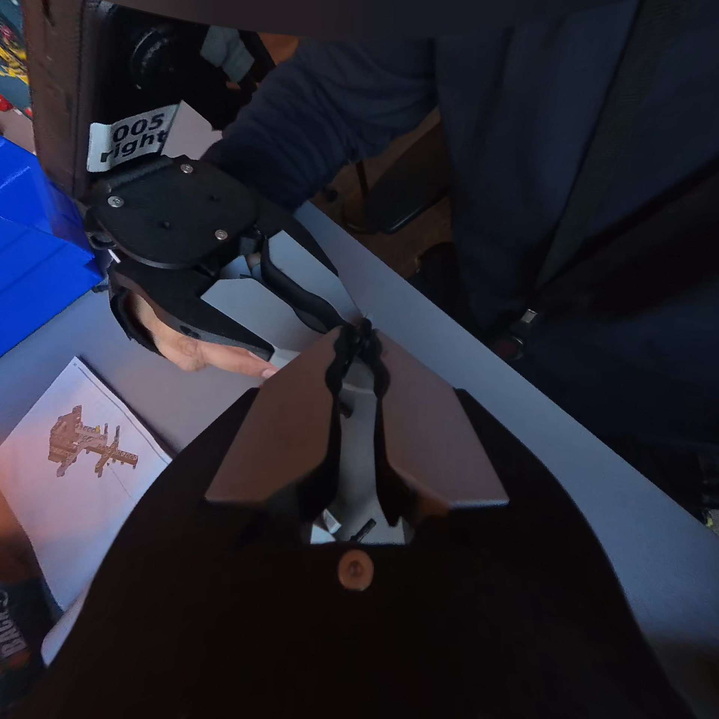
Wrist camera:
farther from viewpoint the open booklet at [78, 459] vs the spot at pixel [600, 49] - the open booklet at [78, 459]
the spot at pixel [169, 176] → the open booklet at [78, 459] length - 27 centimeters
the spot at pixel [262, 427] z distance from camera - 8 centimeters
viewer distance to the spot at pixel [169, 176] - 15 centimeters
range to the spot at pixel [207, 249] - 14 centimeters
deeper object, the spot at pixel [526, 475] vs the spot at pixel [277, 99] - the spot at pixel [277, 99]
